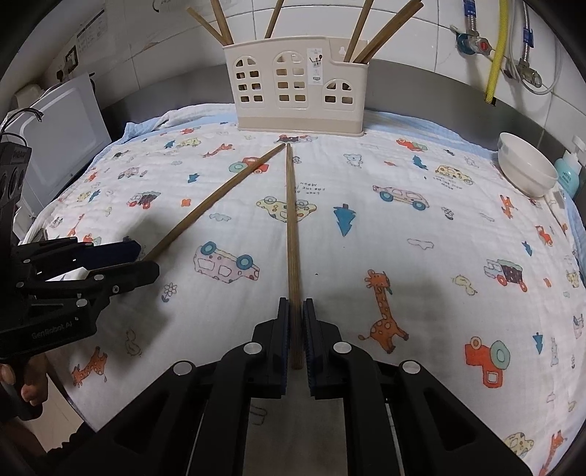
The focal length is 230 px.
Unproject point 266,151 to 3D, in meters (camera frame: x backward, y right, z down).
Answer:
(-0.252, -0.031, -0.117)

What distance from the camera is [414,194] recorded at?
0.189 meters

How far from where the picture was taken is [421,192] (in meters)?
0.190

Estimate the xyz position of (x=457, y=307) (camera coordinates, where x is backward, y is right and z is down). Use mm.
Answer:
(-116, 109, 39)

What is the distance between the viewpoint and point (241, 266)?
15.0 centimetres

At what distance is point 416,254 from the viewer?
0.146 meters

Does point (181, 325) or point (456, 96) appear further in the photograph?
point (456, 96)

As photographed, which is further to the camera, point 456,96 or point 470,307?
point 456,96

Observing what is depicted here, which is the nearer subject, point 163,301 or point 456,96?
point 163,301

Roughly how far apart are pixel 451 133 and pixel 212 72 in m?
0.466

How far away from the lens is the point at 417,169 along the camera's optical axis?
0.216m

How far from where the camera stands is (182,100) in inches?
14.41

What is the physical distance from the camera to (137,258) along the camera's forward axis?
0.529 ft

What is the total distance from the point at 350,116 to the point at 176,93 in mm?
377

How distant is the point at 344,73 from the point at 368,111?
141 mm

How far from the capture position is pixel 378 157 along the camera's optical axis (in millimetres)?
232

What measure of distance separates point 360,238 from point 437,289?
6.6 centimetres

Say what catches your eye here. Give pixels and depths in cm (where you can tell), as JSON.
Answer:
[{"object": "microwave", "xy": [62, 136]}, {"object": "chopstick", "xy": [292, 234], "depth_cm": 16.2}, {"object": "holder", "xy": [297, 88], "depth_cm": 23.7}]
